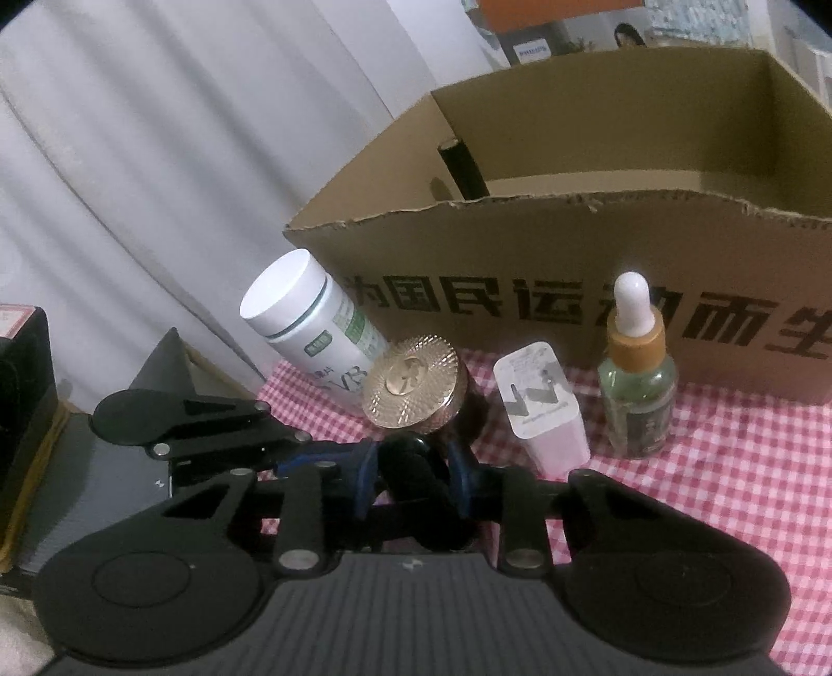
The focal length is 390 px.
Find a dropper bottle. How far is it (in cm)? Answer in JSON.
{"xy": [637, 374], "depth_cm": 11.3}
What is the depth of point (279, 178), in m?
1.042
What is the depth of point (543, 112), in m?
0.264
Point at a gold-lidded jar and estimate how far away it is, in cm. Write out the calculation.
Pixel: (417, 384)
Edge pixels: (378, 426), (455, 349)
Span in the image = sqrt((455 - 378)^2 + (426 - 349)^2) = 109 px
True span ≈ 5.3 cm
Distance = focal length * true span / span in the image = 390 * 5.3 / 109 = 19.0 cm
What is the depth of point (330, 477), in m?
0.093
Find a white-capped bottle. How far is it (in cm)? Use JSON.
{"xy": [296, 303], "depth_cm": 18.2}
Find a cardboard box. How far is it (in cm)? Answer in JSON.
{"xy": [677, 165], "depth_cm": 23.5}
